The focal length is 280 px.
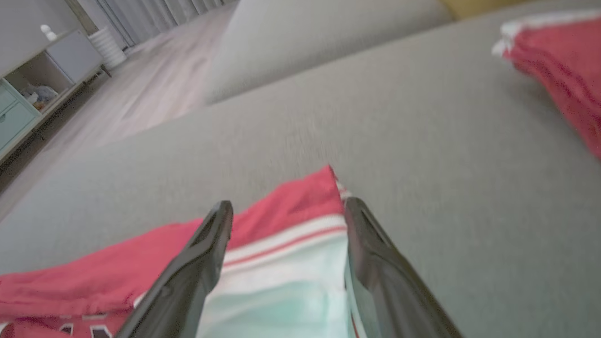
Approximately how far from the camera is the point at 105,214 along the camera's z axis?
32.2cm

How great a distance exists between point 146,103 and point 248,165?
180.1 cm

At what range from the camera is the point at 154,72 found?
2.248 meters

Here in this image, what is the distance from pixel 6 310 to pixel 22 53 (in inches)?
120.44

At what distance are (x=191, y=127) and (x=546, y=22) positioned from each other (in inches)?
16.00

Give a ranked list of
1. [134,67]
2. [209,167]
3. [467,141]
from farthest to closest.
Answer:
[134,67], [209,167], [467,141]

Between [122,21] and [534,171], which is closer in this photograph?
[534,171]

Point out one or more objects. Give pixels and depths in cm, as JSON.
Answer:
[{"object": "red cloth", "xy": [588, 73], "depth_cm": 18.1}]

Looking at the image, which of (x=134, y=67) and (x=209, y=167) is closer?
(x=209, y=167)

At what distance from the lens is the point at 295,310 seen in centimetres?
16.0

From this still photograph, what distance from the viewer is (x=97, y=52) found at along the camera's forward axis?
2607 mm

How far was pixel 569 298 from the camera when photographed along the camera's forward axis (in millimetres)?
145

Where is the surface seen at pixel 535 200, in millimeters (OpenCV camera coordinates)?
(152, 21, 183)

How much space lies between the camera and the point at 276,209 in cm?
20.8

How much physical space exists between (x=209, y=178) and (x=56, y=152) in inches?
82.95

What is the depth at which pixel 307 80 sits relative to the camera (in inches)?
15.54

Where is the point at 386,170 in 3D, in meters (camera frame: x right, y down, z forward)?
(0.070, 0.001, 0.232)

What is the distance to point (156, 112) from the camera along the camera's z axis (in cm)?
159.8
